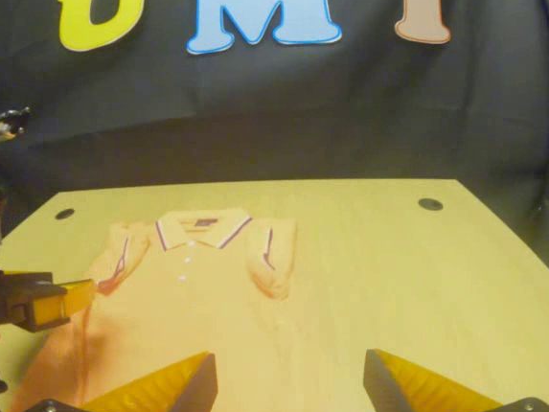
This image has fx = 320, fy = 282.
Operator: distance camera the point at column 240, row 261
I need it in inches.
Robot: 17 inches.
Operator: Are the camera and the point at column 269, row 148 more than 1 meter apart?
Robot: Nope.
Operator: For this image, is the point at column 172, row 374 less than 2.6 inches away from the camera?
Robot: Nope.
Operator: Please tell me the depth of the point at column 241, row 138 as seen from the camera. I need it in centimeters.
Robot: 69 centimeters.
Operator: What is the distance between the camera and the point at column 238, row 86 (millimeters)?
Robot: 633 millimeters.
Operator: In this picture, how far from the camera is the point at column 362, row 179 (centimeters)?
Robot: 72 centimeters.
